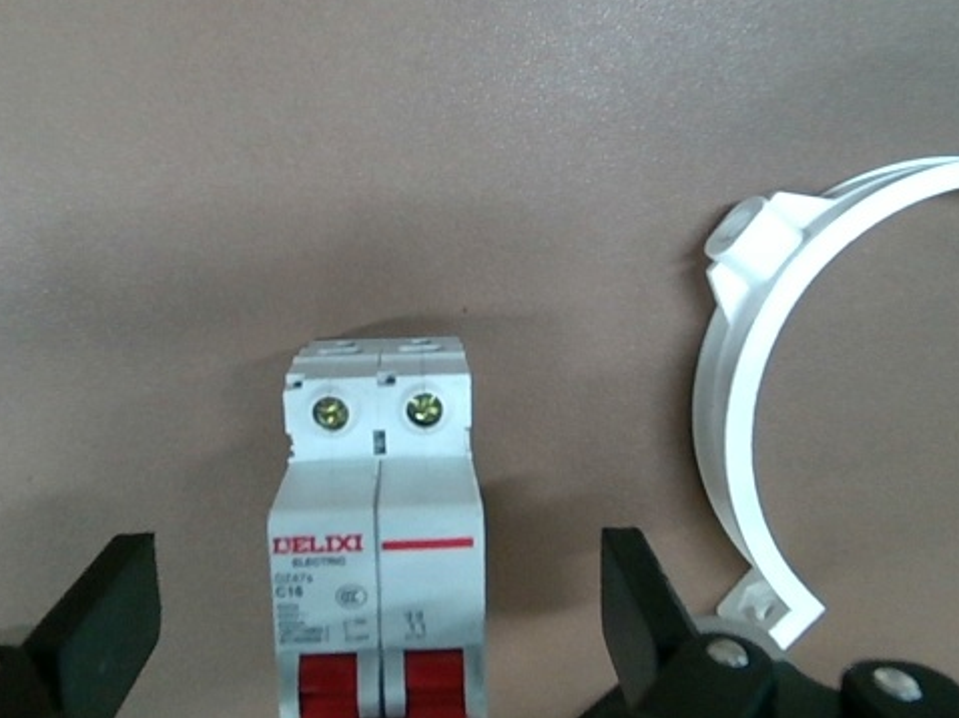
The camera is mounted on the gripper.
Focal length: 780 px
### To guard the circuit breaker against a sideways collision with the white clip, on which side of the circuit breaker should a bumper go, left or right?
right

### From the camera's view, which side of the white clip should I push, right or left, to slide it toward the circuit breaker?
right

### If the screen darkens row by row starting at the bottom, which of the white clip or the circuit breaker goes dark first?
the circuit breaker

